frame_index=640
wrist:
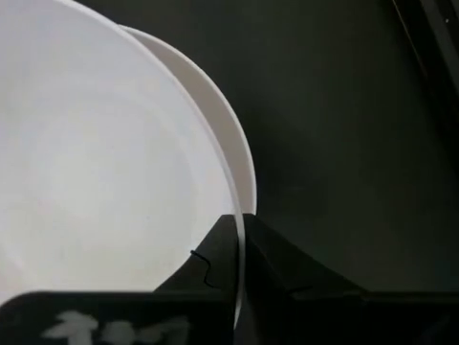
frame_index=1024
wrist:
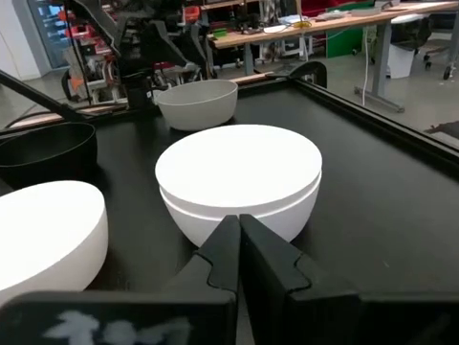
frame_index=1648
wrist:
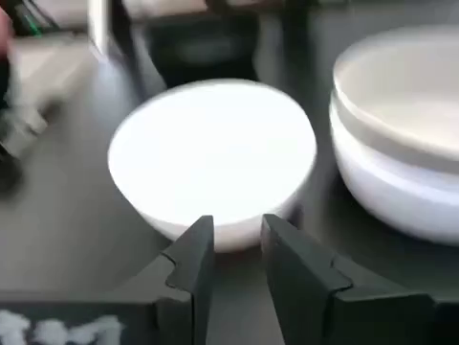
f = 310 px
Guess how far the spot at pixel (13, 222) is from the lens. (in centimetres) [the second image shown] 32.4
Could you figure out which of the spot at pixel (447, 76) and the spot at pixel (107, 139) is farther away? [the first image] spot at pixel (447, 76)
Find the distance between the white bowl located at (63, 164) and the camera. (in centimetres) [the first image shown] 14.0
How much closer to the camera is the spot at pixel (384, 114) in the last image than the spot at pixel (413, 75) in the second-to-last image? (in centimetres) 302.6
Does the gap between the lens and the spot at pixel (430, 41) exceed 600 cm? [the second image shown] no
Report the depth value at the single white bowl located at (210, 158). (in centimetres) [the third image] 30.8
